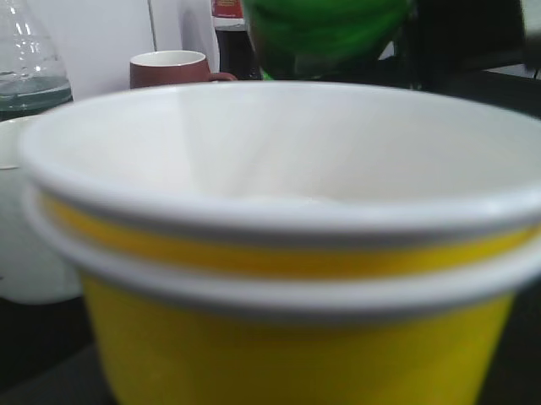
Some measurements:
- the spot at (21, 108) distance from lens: 12.1 inches
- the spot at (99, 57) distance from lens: 20.7 inches
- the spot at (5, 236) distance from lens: 8.3 inches
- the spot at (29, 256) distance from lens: 8.5 inches
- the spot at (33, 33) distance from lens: 13.4 inches
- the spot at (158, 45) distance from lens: 23.8 inches
